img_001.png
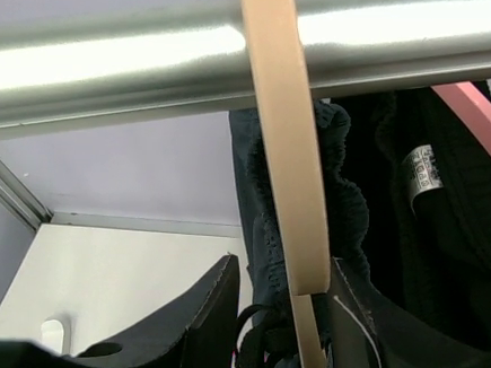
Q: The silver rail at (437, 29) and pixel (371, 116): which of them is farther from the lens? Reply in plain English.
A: Pixel (371, 116) is farther.
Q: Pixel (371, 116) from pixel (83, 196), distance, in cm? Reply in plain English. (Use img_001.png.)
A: About 56 cm, straight-line.
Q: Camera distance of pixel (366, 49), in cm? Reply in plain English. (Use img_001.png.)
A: Around 9 cm.
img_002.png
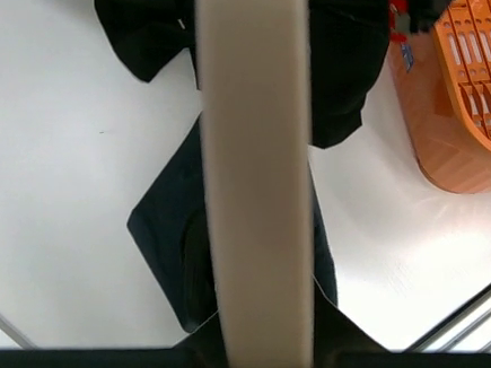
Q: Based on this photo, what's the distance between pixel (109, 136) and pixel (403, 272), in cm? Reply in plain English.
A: About 40 cm apart.
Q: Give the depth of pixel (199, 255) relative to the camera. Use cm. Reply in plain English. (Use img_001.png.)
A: It's about 66 cm away.
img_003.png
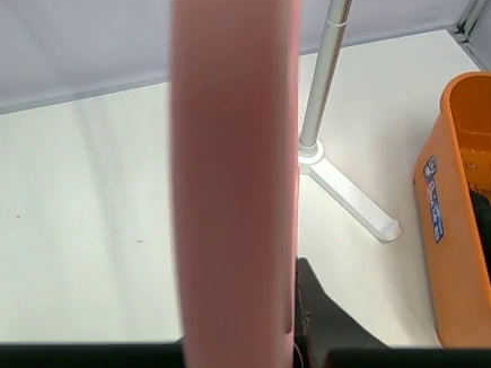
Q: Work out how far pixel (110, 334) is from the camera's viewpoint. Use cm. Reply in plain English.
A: Pixel (110, 334) sits about 53 cm away.
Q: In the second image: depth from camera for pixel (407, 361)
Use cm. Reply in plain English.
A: Somewhere near 3 cm.
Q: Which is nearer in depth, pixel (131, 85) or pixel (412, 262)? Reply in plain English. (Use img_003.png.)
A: Pixel (412, 262) is nearer the lens.
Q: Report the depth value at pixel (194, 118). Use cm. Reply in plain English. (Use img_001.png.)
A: It's roughly 52 cm from the lens.
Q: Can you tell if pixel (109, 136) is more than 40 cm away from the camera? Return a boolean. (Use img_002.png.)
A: true
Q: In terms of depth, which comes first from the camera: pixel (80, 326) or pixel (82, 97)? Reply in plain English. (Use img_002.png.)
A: Pixel (80, 326) is closest.
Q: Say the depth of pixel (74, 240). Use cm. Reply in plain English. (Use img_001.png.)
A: Around 71 cm.
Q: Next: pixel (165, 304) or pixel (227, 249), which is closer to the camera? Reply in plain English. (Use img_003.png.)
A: Pretty sure it's pixel (227, 249).
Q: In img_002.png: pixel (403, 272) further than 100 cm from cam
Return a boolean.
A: false
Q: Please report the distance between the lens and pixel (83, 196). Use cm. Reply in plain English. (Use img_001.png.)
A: Maybe 71 cm.
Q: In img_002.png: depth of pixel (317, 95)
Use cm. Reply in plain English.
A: I'd estimate 51 cm.
